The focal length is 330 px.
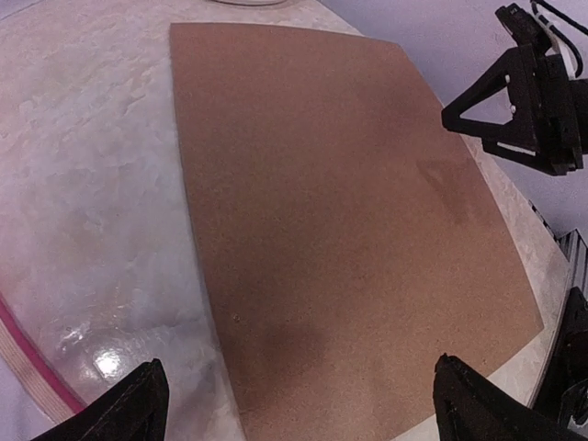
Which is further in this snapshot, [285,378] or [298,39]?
[298,39]

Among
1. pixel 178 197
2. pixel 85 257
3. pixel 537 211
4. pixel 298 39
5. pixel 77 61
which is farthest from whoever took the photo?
pixel 537 211

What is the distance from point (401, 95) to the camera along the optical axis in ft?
1.123

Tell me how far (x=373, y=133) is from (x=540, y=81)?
0.165m

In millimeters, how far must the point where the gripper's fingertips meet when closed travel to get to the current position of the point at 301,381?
101

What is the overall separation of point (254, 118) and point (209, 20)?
15.8 cm

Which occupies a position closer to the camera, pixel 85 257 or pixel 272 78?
pixel 85 257

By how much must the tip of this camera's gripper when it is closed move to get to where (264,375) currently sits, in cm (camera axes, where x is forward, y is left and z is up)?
(8.4, 2.0, -4.1)

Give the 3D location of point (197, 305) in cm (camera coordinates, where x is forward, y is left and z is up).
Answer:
(18.5, 5.8, -5.1)

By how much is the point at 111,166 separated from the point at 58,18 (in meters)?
0.241

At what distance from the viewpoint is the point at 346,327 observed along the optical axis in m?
0.207

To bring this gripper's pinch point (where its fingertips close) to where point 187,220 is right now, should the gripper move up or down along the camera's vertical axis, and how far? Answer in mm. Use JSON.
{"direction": "up", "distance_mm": 51}

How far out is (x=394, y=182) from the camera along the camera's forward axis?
27.6 centimetres

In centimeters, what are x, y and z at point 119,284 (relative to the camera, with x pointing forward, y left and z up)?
(17.4, 10.6, -3.8)

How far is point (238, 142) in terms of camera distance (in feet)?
0.797

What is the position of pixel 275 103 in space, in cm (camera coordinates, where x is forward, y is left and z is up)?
(27.4, 1.7, 10.4)

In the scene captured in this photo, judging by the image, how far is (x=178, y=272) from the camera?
189 millimetres

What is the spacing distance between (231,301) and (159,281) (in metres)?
0.046

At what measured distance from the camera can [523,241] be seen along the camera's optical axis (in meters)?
0.309

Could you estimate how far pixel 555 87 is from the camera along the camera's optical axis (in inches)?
5.73

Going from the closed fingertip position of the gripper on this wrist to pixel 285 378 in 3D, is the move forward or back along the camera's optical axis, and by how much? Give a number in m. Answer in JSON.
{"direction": "forward", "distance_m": 0.087}

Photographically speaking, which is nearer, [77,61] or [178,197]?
[178,197]

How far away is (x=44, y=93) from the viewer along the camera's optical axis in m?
0.208

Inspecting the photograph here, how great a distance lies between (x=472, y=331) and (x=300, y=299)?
0.512 ft

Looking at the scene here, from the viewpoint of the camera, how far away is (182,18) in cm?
29.5

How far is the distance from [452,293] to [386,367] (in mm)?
91

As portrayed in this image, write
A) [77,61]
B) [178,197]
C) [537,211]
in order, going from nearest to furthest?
[178,197], [77,61], [537,211]
